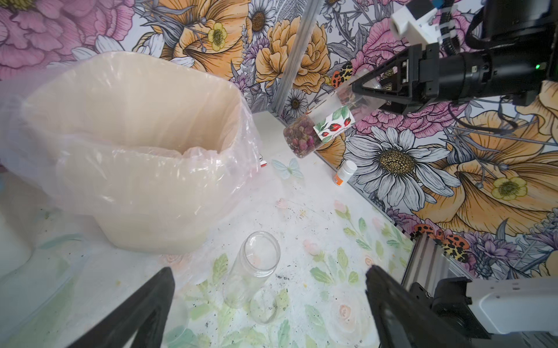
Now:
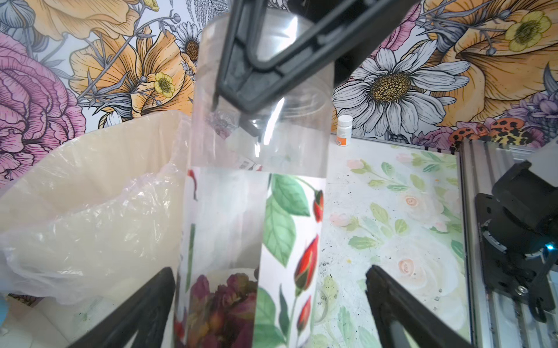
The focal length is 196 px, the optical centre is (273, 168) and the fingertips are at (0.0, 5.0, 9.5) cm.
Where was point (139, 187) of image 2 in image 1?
[204, 161]
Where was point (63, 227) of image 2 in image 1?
[123, 159]
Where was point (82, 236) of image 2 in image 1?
[134, 175]
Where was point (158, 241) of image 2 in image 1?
[195, 212]
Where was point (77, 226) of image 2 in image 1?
[135, 164]
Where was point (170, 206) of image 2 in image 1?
[217, 189]
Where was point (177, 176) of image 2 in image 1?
[231, 166]
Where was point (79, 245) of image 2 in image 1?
[127, 181]
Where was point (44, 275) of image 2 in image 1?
[78, 188]
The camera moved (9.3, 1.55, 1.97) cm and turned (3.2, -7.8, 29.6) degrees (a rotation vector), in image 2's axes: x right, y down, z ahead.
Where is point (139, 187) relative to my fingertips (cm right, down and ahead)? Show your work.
In image 1: (204, 161)
Lens distortion: small
Without the rotation = (204, 161) rotated by (-3.2, 7.8, -29.6) degrees = (239, 199)
Disparity in x = 239 − 139 = 100 px
Pixels from centre = 239 − 273 = -34 px
Depth = (focal length × move right − pixels from centre × move ahead) ÷ disparity = (196 × 9.3 − (-34) × 1.97) ÷ 100 = (1822.8 − (-66.98)) ÷ 100 = 1889.78 ÷ 100 = 18.9 cm
Right of the camera = (x − centre x) × depth ÷ focal length = (139 − 273) × 18.9 ÷ 196 = -12.9 cm
Down from the camera = (y − centre y) × depth ÷ focal length = (187 − 168) × 18.9 ÷ 196 = 1.8 cm
Offset = (right, down, depth) − fingertips = (-12.9, 1.8, 18.9) − (0.0, 5.0, 9.5) = (-12.9, -3.2, 9.4) cm
Between the fingers? no
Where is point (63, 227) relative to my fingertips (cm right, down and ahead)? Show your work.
In image 1: (123, 159)
Lens distortion: small
Without the rotation = (123, 159) rotated by (-3.2, 7.8, -29.6) degrees = (176, 233)
Disparity in x = 176 − 63 = 113 px
Pixels from centre = 176 − 273 = -97 px
Depth = (focal length × move right − pixels from centre × move ahead) ÷ disparity = (196 × 9.3 − (-97) × 1.97) ÷ 113 = (1822.8 − (-191.09)) ÷ 113 = 2013.89 ÷ 113 = 17.8 cm
Right of the camera ≈ -19.0 cm
Down from the camera ≈ 5.1 cm
Offset = (right, down, depth) − fingertips = (-19.0, 5.1, 17.8) − (0.0, 5.0, 9.5) = (-19.0, 0.1, 8.3) cm
Between the fingers? no
